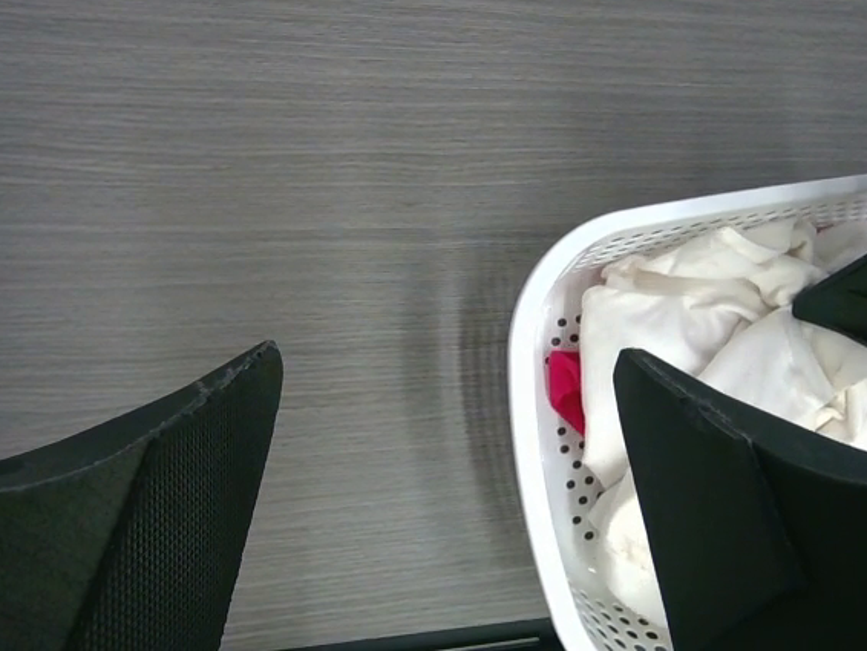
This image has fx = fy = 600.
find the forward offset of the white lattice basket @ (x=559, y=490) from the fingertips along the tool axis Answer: 5.3 centimetres ahead.
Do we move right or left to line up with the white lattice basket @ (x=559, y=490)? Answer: Right, judging by the image.
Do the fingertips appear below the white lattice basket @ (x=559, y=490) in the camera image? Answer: No.
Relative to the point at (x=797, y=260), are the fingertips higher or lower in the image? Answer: In the image, the fingertips appear lower than the point at (x=797, y=260).
